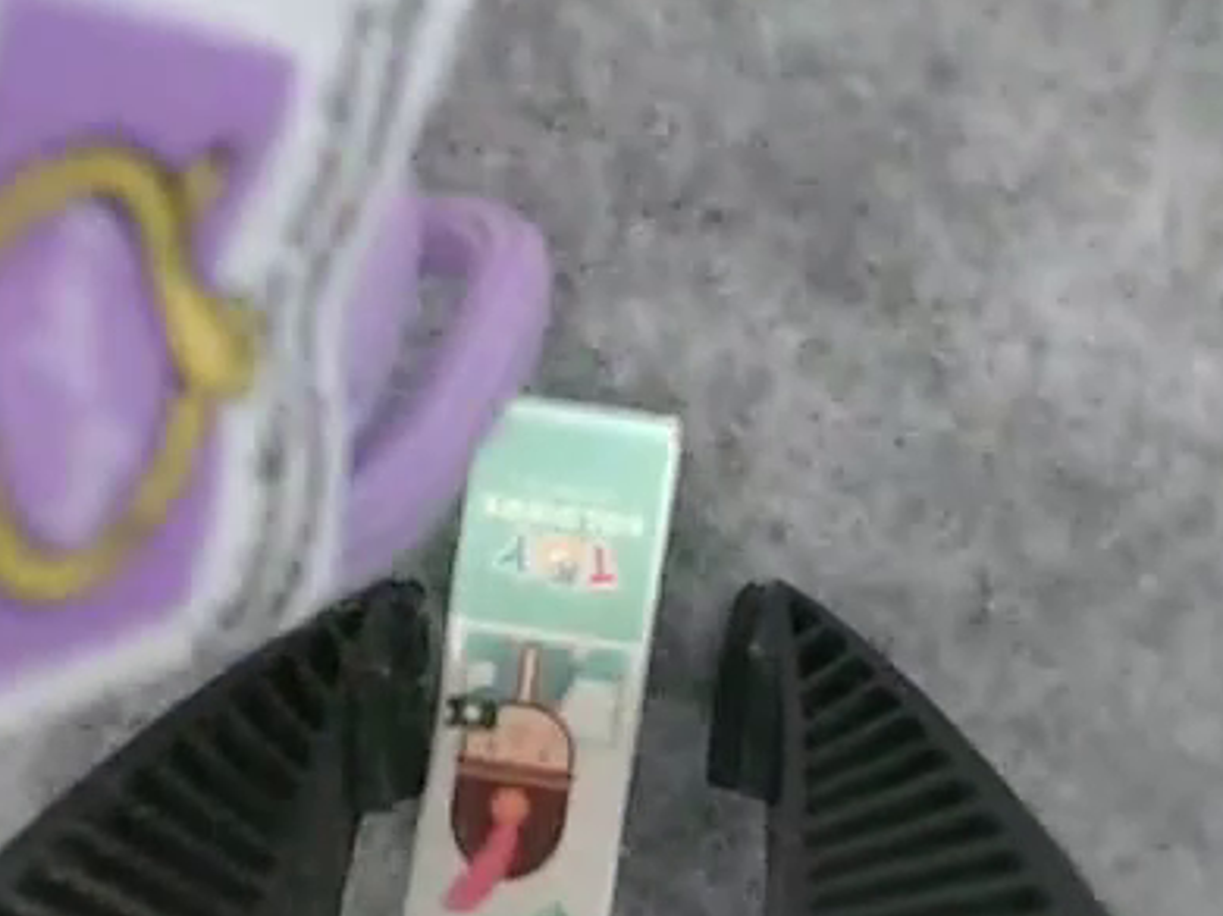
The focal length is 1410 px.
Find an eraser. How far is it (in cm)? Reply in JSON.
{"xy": [575, 478], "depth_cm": 11.7}
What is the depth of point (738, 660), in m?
0.11
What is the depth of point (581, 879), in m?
0.12
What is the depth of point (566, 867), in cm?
11.6
